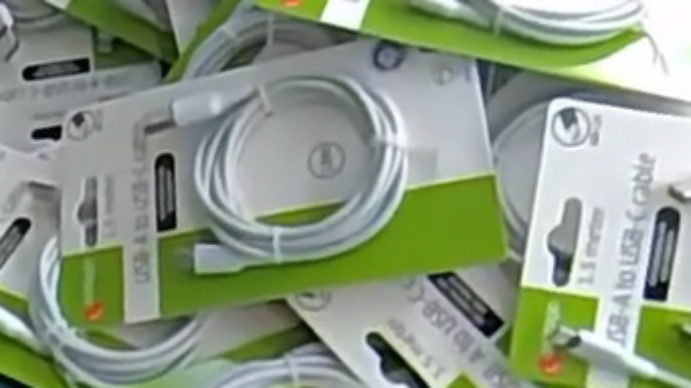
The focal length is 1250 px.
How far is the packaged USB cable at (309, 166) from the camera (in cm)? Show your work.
Edges: (59, 214), (489, 141)
Actual size ≈ 17.2 cm
Size in the image = sqrt((489 - 59)^2 + (214 - 141)^2) = 436 px
Distance = focal length * actual size / size in the image = 1250 * 17.2 / 436 = 49.3 cm
